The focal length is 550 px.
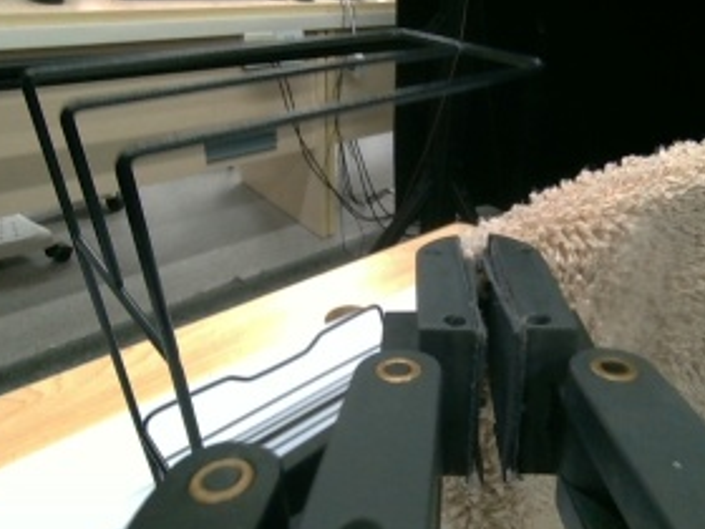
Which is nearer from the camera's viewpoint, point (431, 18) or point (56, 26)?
point (56, 26)

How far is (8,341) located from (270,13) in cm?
103.8

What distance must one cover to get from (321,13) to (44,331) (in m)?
1.090

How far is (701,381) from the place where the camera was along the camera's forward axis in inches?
6.23

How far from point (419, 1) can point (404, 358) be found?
1.451m

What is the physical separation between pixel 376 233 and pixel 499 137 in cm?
59.4

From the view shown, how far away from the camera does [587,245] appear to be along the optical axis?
0.127m

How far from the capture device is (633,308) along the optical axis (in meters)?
0.144

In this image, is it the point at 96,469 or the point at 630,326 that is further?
the point at 96,469

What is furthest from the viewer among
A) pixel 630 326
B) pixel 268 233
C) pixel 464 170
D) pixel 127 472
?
pixel 268 233

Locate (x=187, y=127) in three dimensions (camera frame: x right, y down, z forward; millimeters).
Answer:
(-419, -356, 1463)

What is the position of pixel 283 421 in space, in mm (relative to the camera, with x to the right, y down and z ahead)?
(-49, 116, 415)

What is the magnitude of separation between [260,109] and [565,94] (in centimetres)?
82.9

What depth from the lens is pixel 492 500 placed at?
0.334 ft

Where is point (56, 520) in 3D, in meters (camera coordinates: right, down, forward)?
(-0.175, 0.153, 0.353)

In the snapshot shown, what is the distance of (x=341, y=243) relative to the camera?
186.9 centimetres

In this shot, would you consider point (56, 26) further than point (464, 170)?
No

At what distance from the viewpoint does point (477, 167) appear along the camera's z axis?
1574 mm

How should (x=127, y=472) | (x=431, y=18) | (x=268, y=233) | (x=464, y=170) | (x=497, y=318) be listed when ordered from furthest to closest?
(x=268, y=233), (x=464, y=170), (x=431, y=18), (x=127, y=472), (x=497, y=318)

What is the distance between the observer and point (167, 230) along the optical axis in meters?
1.923

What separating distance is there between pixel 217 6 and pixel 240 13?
0.061 meters

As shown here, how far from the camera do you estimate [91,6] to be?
1.246 metres

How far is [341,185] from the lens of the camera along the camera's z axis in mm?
1851
